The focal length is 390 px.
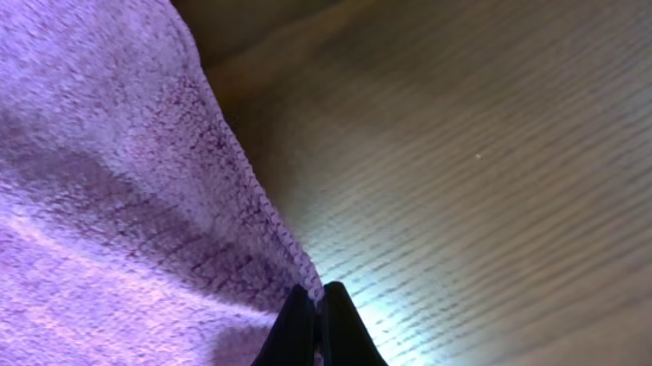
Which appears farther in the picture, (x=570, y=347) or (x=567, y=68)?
(x=570, y=347)

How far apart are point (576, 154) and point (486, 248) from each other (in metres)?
0.05

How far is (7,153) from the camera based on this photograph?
15.6 centimetres

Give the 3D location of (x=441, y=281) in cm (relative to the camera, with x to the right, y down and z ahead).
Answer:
(5.1, 4.3, 17.2)

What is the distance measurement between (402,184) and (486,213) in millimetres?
39

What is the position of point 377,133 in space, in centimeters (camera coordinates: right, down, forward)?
(2.1, -2.1, 15.9)

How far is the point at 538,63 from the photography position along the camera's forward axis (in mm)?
156

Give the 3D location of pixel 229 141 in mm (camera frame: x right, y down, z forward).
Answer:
(-40, -17, 157)

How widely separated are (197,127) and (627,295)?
0.660 feet

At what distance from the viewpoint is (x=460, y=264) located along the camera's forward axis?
17.1cm

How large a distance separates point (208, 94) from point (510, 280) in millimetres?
153

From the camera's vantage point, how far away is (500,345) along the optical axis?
0.18 metres

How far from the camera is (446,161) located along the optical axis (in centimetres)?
16.2

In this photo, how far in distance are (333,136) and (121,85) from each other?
0.295 feet

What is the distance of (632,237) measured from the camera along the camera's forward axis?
17.1cm

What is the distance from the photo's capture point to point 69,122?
0.508ft

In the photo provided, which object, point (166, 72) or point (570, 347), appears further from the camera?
point (570, 347)

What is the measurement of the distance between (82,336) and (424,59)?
19.7cm

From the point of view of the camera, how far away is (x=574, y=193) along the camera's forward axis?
0.17m

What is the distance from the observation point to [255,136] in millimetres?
158

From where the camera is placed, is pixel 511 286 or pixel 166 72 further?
pixel 511 286
